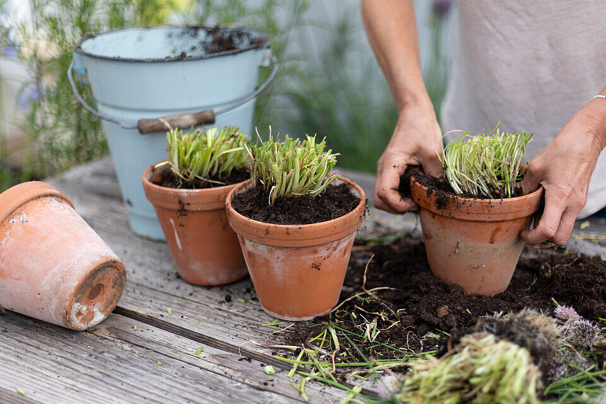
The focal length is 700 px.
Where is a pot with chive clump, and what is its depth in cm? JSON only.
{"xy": [301, 247], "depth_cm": 71.5}
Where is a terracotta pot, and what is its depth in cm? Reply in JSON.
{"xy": [297, 259], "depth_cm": 72.8}
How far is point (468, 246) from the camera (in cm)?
76.3
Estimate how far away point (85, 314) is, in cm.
72.2
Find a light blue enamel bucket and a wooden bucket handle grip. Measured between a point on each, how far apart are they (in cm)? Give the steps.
Light blue enamel bucket: pixel (165, 93), depth ≈ 90.6 cm
Wooden bucket handle grip: pixel (175, 122), depth ≈ 89.9 cm
Offset in the image plane ≈ 4.1 cm
Depth offset = 90.6 − 89.9 = 0.7 cm
Total distance = √(offset in the image plane² + depth offset²) = √(4.1² + 0.7²) = 4.2 cm
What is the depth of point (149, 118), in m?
0.915
